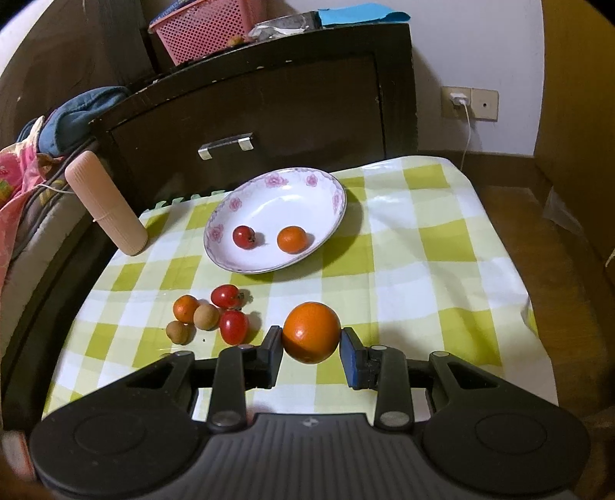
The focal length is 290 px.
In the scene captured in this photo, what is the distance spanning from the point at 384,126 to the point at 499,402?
14.64 inches

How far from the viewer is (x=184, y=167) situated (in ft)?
1.449

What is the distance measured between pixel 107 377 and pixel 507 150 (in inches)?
42.19

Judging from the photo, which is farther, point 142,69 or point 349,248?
point 142,69

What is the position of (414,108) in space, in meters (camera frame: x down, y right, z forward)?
(-0.208, 0.136, 0.315)

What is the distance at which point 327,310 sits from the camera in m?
0.142

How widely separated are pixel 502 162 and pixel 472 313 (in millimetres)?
740

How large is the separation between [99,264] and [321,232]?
0.434 metres

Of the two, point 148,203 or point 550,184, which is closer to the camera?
point 148,203

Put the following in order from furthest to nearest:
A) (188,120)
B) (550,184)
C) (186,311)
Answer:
(550,184) > (188,120) > (186,311)

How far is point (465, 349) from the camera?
0.210 metres

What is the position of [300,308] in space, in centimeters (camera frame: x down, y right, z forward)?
(2.0, -0.5, 14.3)

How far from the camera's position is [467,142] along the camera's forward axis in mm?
692

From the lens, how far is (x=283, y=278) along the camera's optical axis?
320 mm

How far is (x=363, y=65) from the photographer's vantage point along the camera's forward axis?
11.18 inches

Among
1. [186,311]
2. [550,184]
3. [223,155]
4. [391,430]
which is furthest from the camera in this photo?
[550,184]

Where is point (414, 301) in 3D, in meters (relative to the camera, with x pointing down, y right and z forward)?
(0.032, 0.098, 0.255)

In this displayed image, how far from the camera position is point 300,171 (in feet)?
1.272

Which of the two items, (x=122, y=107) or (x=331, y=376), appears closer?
(x=331, y=376)

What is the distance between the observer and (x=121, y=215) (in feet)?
1.211

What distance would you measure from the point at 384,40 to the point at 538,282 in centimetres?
61.5

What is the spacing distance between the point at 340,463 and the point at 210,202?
466mm

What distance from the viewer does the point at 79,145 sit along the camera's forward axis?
1.266 feet
